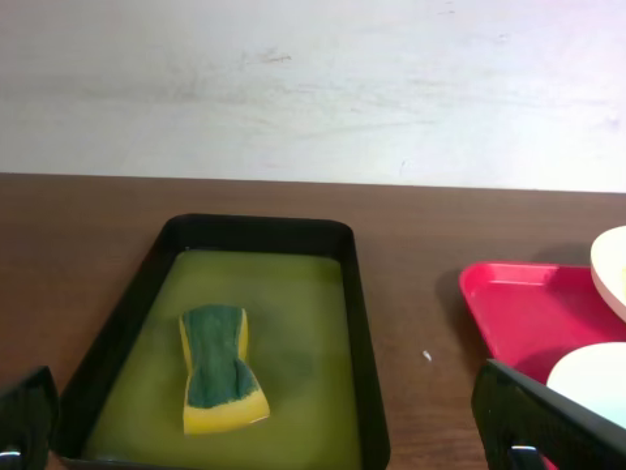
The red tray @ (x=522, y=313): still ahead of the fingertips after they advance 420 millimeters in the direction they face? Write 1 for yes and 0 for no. 0
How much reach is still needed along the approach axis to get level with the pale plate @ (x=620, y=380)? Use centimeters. 15.7 centimeters
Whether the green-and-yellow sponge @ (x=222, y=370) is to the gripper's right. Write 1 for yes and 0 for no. 0
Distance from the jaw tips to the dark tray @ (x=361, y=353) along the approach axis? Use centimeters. 16.5 centimeters
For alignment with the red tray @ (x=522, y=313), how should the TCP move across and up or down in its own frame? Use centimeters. 22.6 centimeters right, 15.4 centimeters down
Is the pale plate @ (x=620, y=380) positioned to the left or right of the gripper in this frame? right
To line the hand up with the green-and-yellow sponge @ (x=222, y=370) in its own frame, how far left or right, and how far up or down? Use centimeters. 3.0 centimeters left, 13.2 centimeters down
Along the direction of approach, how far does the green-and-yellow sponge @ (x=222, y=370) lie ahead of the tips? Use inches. 5.7 inches
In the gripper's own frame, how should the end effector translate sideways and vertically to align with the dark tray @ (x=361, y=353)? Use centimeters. 6.8 centimeters right, 13.7 centimeters down
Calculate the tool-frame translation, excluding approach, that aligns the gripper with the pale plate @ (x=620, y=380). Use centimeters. 25.6 centimeters right, 15.5 centimeters down
